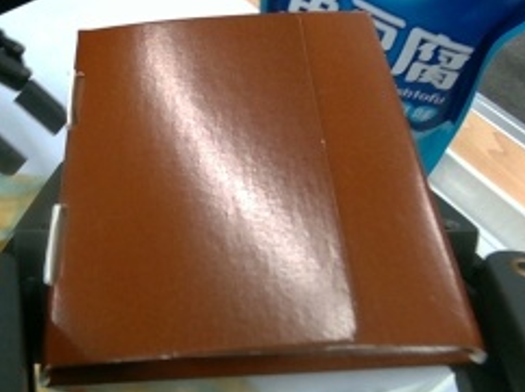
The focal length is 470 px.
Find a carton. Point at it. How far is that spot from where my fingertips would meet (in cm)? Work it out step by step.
Where the fingertips would meet: at (235, 198), depth ≈ 11.2 cm
Carton: at (228, 180), depth ≈ 7.8 cm
Forward = object depth − fingertip depth = 7.8 − 11.2 = -3.4 cm
Right of the fingertips ≈ -0.4 cm
Down from the fingertips ≈ -0.5 cm
Straight-line distance = √(forward² + right² + down²) = √((-3.4)² + (-0.4)² + (-0.5)²) = 3.5 cm
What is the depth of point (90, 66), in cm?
9.1
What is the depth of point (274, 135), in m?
0.082
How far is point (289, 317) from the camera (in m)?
0.066
